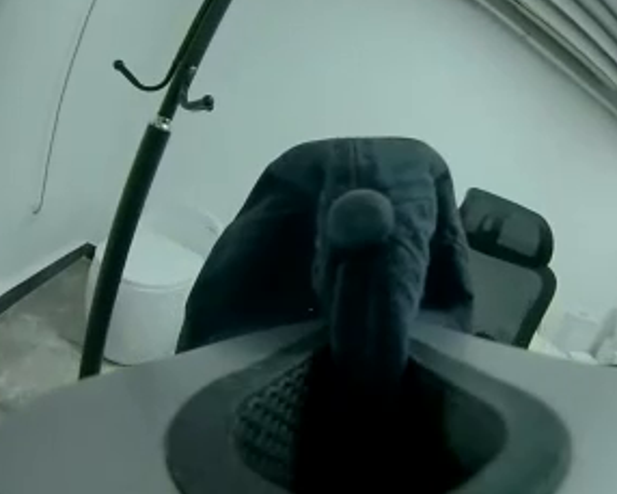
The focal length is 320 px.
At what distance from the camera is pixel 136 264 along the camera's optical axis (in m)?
1.215

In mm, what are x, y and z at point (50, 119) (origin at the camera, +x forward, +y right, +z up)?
(977, -953, 395)

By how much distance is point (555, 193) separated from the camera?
206.4 cm

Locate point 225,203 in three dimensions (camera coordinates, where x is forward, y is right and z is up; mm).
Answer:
(1866, -481, 236)

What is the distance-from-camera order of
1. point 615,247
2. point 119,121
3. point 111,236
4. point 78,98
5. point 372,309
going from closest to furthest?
point 372,309, point 111,236, point 78,98, point 119,121, point 615,247

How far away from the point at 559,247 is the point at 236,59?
2762 millimetres

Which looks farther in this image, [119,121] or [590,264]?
[590,264]

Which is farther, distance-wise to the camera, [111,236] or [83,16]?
[83,16]

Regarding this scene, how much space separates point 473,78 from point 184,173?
1887 millimetres

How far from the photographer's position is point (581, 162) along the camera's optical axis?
6.592 ft

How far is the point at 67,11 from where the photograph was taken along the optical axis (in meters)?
0.744

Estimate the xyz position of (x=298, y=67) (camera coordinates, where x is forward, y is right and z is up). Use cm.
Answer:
(162.6, -7.4, 98.7)

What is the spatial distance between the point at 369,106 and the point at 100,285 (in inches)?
63.04

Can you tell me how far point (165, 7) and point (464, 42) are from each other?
5.889 feet

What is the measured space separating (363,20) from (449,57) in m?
0.607

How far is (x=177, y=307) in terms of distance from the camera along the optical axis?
128.7cm

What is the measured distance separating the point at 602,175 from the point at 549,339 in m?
1.510

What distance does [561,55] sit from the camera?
164.9 centimetres

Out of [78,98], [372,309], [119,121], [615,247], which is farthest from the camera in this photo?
[615,247]

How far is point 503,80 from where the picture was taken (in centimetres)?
173.3

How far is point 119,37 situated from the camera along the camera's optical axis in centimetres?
108.7

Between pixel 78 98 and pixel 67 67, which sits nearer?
pixel 67 67

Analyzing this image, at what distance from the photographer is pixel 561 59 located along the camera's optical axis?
5.452 ft
